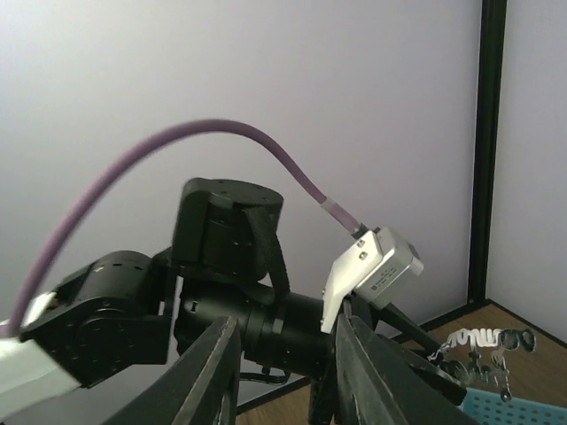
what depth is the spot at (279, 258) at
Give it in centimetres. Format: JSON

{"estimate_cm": 23.5}

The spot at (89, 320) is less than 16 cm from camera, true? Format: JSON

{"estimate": false}

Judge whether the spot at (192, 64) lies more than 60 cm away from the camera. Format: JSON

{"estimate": false}

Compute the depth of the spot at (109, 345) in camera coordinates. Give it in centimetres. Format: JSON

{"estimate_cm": 21.7}

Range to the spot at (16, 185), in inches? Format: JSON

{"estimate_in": 18.7}

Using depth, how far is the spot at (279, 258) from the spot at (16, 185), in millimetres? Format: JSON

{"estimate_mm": 443}

